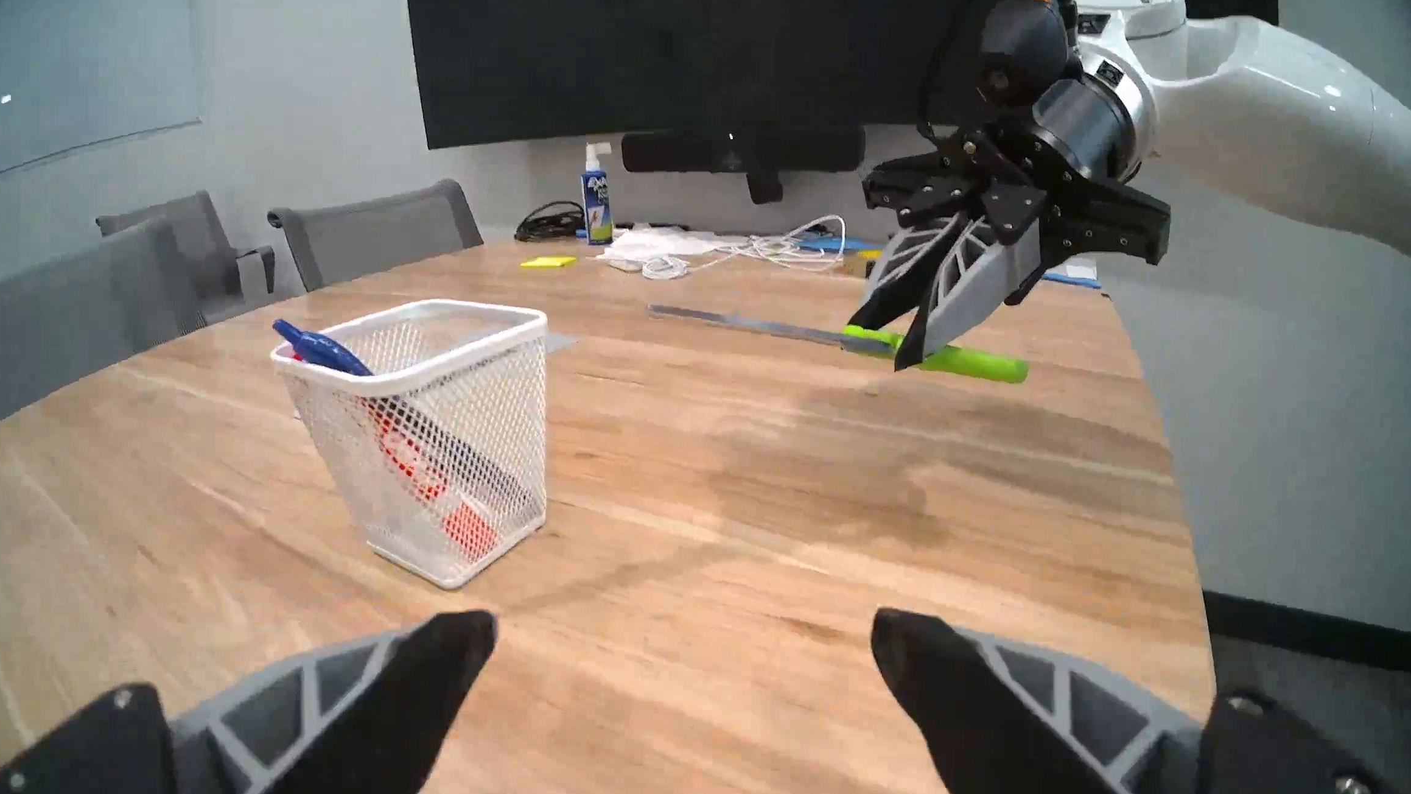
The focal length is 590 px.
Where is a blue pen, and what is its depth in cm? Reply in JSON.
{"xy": [322, 351], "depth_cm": 21.9}
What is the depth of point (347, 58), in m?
1.45
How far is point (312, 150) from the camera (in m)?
1.67
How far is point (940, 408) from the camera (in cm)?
42.8
